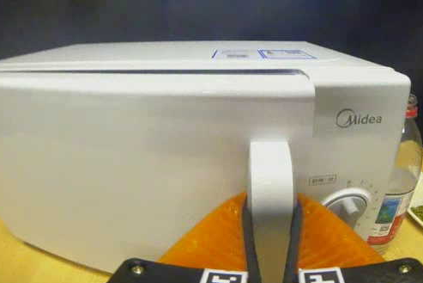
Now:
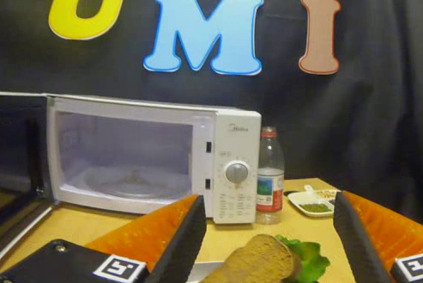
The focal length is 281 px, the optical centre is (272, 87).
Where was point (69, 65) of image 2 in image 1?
[57, 5]
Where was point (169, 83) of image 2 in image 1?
[199, 8]
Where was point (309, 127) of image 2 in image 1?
[411, 72]
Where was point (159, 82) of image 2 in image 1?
[183, 8]
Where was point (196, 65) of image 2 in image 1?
out of view
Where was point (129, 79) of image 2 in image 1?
[139, 13]
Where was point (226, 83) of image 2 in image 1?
[291, 2]
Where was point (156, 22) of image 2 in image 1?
out of view
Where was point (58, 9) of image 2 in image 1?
out of view
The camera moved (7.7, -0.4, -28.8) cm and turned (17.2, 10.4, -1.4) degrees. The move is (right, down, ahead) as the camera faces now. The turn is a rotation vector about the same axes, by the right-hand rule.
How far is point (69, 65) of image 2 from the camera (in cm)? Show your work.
Same point in image 1: (57, 5)
Lens distortion: too large to triangulate
Estimated depth: about 69.4 cm
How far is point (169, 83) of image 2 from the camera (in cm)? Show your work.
Same point in image 1: (199, 8)
Lens distortion: too large to triangulate
Estimated depth: about 76.6 cm
